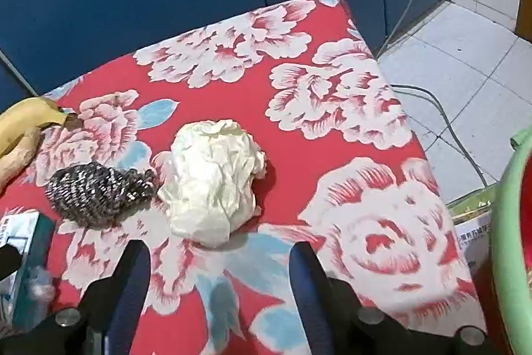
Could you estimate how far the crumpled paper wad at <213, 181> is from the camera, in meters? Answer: Roughly 0.170 meters.
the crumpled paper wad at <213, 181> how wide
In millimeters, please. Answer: Roughly 45 millimeters.
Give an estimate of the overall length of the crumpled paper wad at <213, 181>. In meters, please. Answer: Roughly 0.065 meters.
